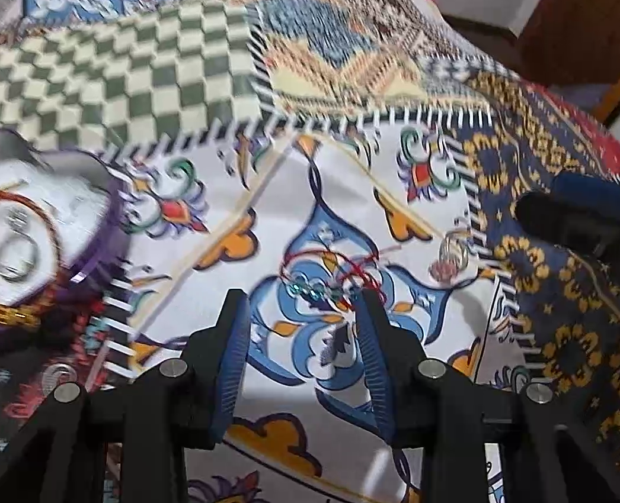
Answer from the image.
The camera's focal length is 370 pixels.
What is the depth value of the surface at 390,152? Use cm. Answer in JSON.
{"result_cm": 18.9}
the surface at 393,74 further from lens than the surface at 443,60
Answer in JSON.
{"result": false}
Tell me how far into the scene the surface at 485,331 sits, measured from the camera. Use cm. Answer in JSON.
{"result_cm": 17.4}
What is the depth value of the surface at 99,397? Use cm. Answer in JSON.
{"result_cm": 7.0}
Work out how far the surface at 190,118 is from the camera's viewpoint. Use cm. Answer in JSON.
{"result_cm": 17.3}
